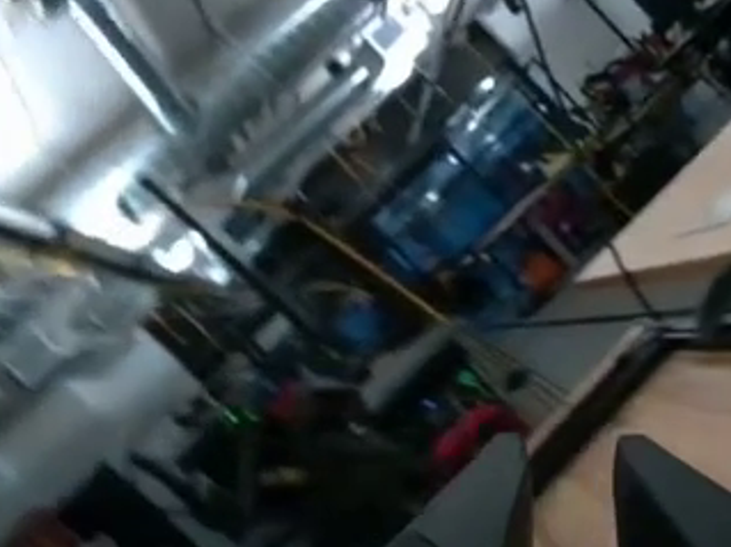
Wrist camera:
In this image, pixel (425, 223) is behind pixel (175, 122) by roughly 119 cm.
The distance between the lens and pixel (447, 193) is 546 cm.
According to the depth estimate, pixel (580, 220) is 522 cm from the camera.
